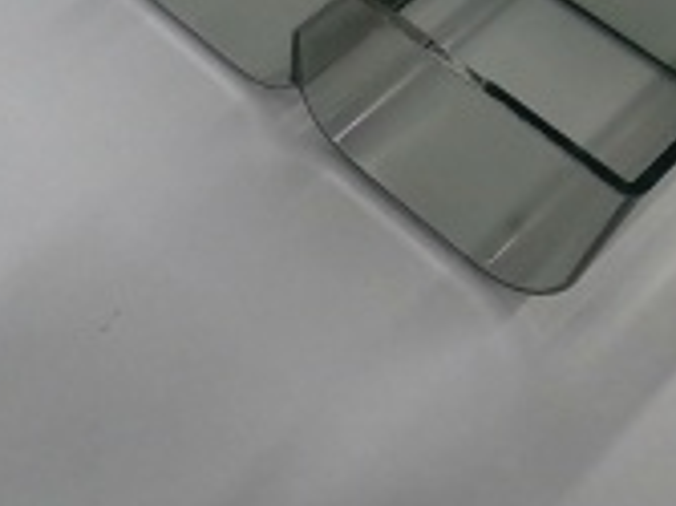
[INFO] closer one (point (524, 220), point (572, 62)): point (524, 220)
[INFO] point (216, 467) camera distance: 0.143 m
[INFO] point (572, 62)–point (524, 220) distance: 0.059 m
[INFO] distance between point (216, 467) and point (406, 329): 0.041 m
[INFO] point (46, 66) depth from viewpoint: 0.177 m
